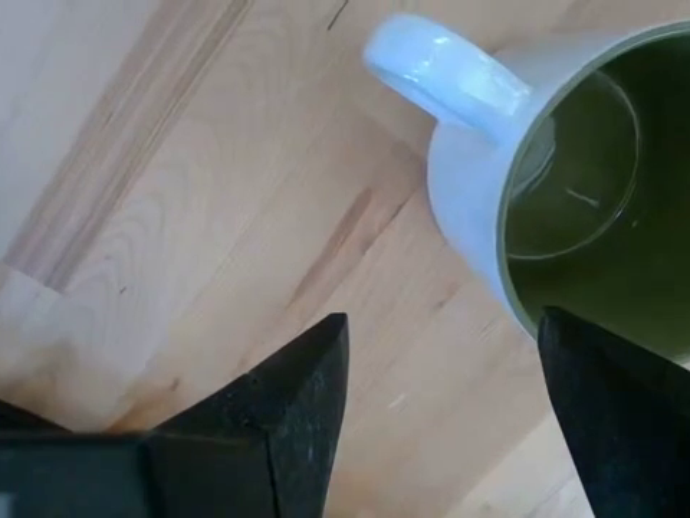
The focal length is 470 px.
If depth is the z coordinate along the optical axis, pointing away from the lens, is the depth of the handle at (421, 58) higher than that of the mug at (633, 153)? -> no
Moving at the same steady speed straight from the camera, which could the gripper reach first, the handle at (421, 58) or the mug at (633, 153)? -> the handle
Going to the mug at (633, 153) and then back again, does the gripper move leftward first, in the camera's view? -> no
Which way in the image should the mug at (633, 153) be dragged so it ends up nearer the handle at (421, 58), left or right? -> left
